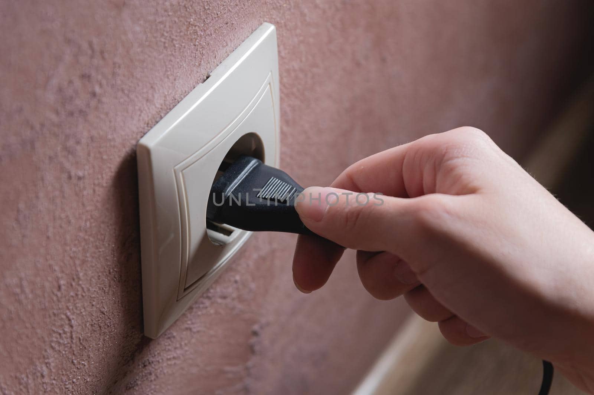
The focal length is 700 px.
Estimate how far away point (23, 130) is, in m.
0.18
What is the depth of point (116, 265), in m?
0.22
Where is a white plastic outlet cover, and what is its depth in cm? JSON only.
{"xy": [193, 175], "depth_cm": 22.1}
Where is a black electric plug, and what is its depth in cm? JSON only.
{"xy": [256, 198], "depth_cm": 23.7}
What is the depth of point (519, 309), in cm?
21.6
